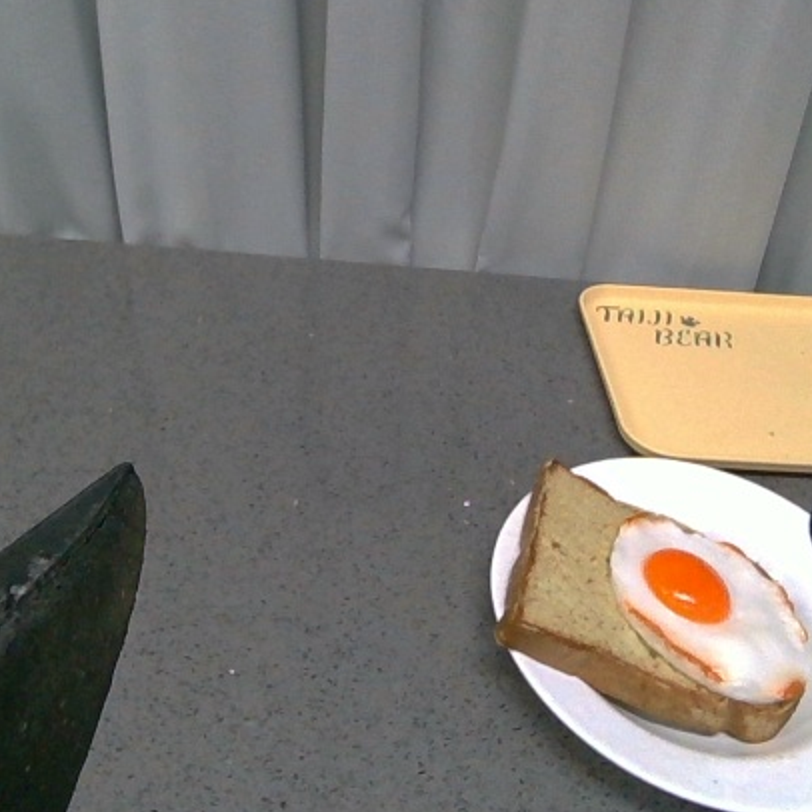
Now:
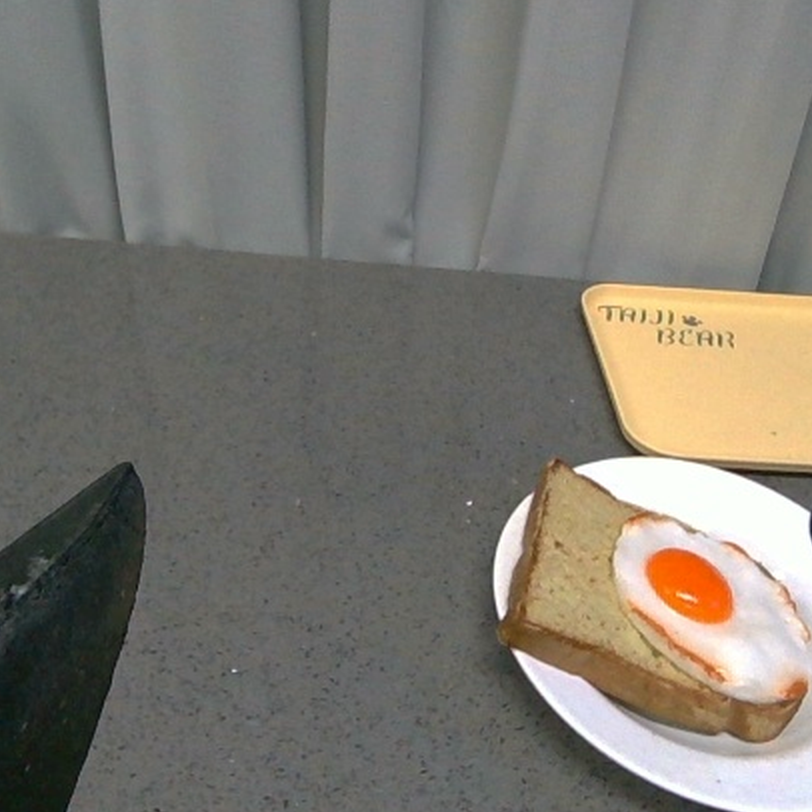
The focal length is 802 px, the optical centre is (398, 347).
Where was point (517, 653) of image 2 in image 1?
[514, 653]
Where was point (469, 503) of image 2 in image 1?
[466, 503]
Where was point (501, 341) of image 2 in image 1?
[498, 341]
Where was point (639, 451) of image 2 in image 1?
[636, 451]
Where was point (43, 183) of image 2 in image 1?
[41, 184]
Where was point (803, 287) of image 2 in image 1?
[801, 287]
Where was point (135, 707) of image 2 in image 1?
[132, 708]
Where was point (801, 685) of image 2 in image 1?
[798, 685]
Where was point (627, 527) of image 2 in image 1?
[624, 527]
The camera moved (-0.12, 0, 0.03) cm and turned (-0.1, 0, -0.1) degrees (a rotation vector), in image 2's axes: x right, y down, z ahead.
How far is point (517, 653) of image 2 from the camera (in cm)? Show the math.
Same point in image 1: (514, 653)
Lens distortion: small
Without the rotation = (514, 653) rotated by (0.1, 0, 0.1) degrees = (513, 652)
Parallax in x = 513 − 517 = -4 px, too small to triangulate
Depth ≈ 35.5 cm
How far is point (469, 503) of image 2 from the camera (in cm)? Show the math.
Same point in image 1: (466, 503)
Lens distortion: small
Without the rotation = (466, 503) rotated by (0.1, 0, 0.1) degrees = (466, 502)
Parallax in x = 466 − 469 = -3 px, too small to triangulate
Depth ≈ 47.9 cm
